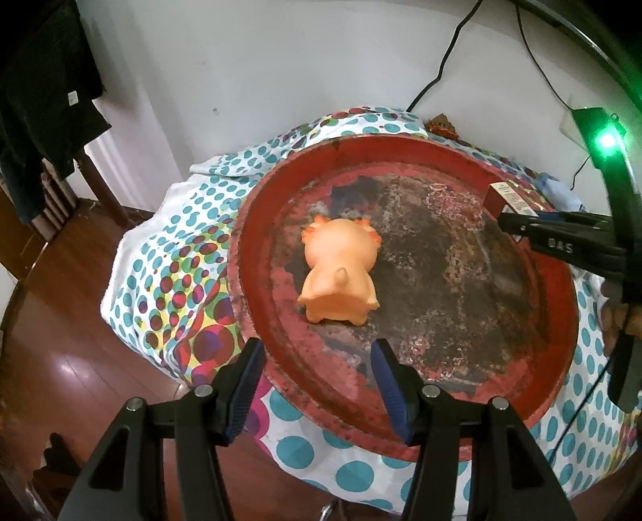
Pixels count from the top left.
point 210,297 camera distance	0.191 meters
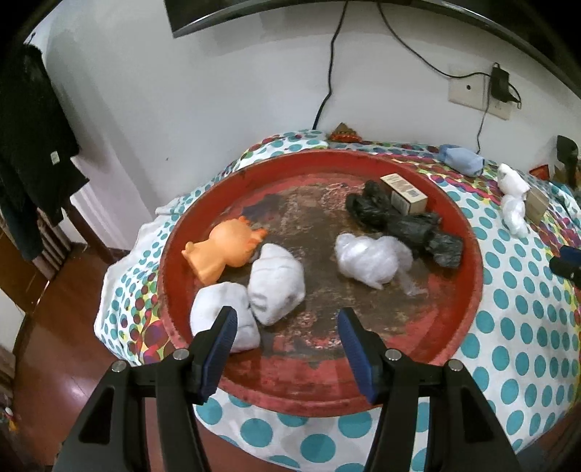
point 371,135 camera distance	0.403 meters
